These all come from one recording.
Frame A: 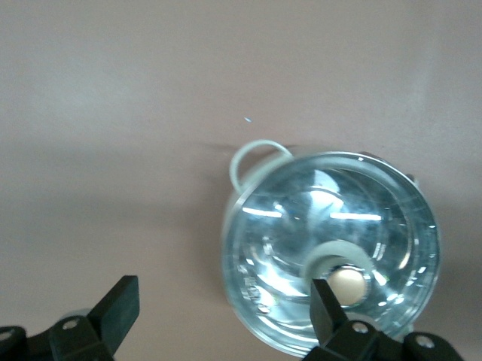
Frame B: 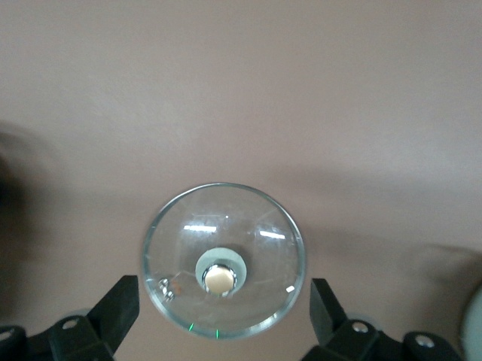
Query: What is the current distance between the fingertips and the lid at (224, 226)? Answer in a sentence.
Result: Measured at the fingertips, my distance to the lid at (224, 226) is 9.8 inches.
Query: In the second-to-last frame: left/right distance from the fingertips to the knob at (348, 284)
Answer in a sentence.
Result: The side-to-side move that centers the gripper on the knob at (348, 284) is 4.1 inches right.
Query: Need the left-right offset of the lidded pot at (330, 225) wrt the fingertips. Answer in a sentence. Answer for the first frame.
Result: The left-right offset of the lidded pot at (330, 225) with respect to the end effector is 5.4 inches right.
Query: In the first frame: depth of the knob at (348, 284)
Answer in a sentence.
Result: The camera's distance to the knob at (348, 284) comes out to 10.4 inches.
